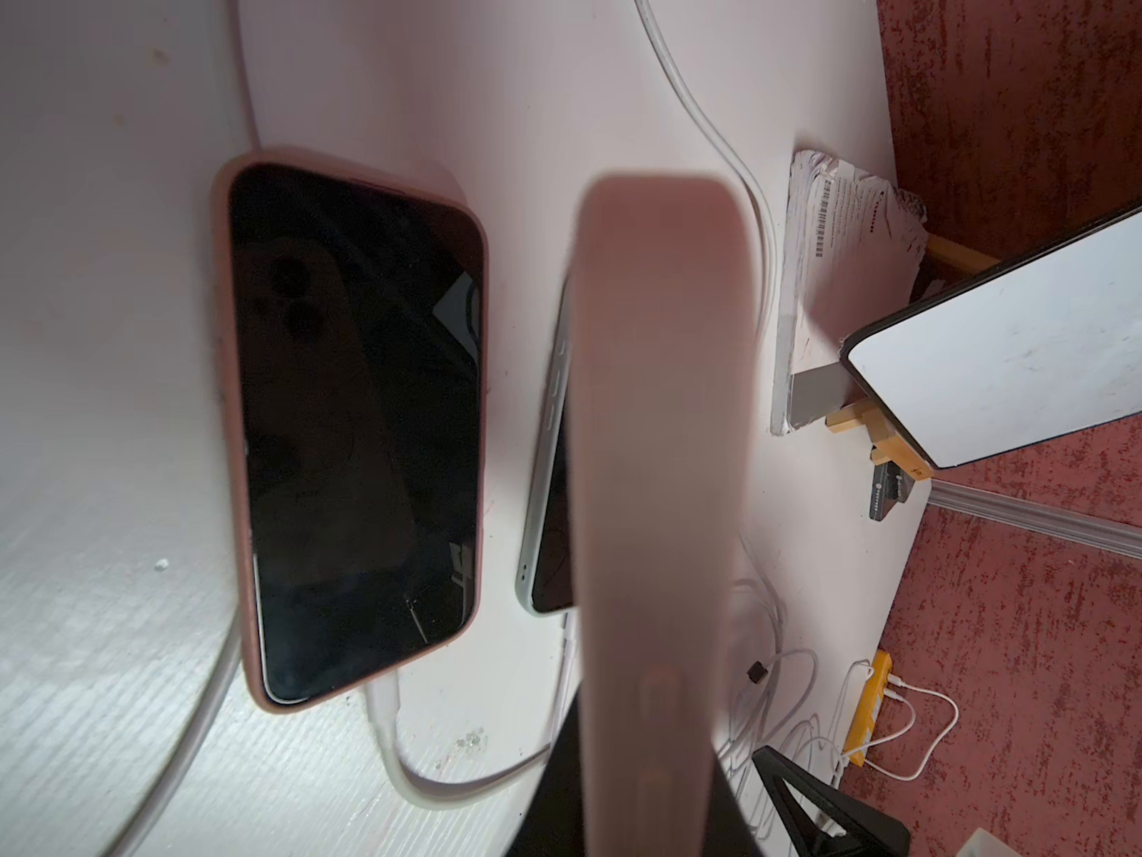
(1) What is the depth value of the phone located at (348,257)?
Solution: 136 mm.
(2) Can you estimate how long the phone located at (348,257) is?
Solution: 150 mm.
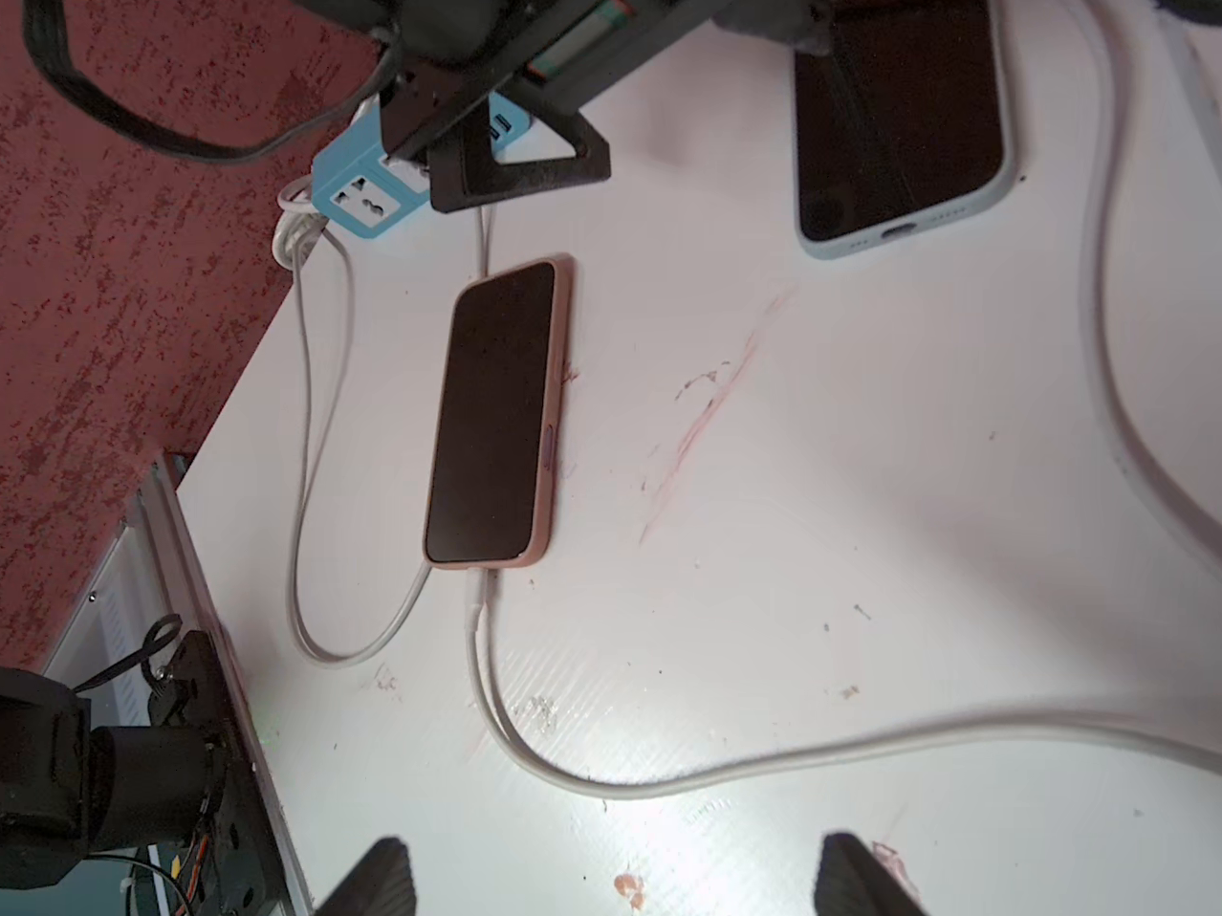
(3) What is the depth value of the phone located at (505,365)?
Solution: 329 mm.
